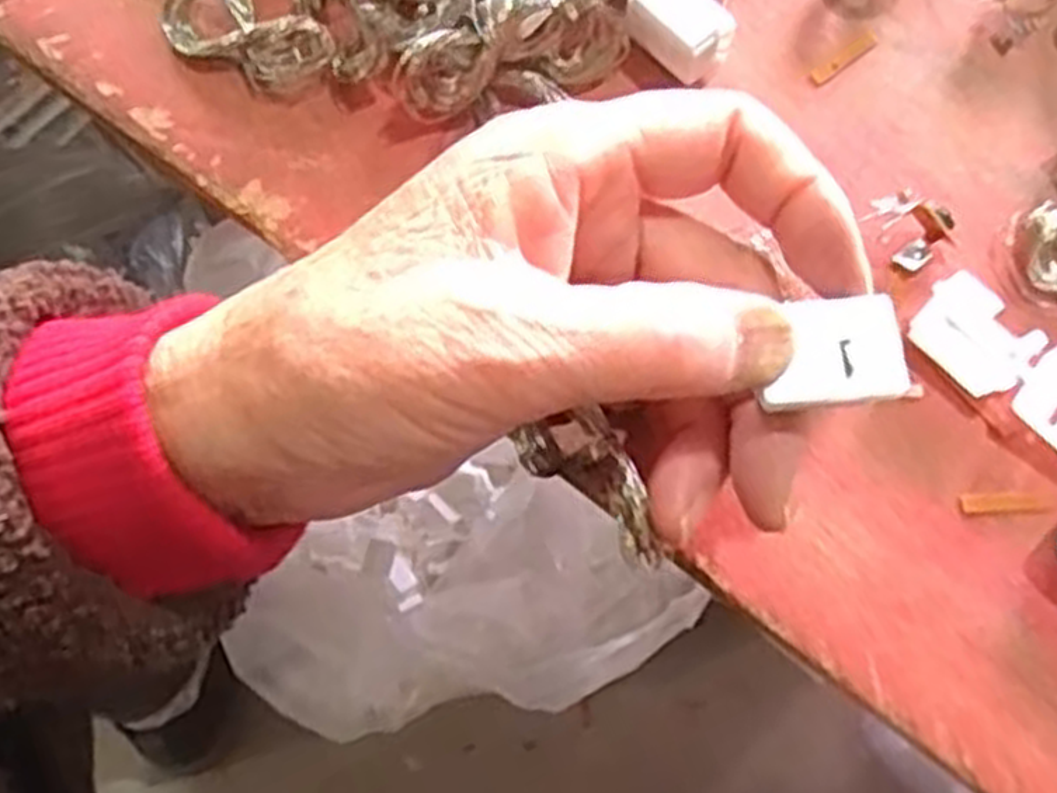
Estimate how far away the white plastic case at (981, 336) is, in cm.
25.7
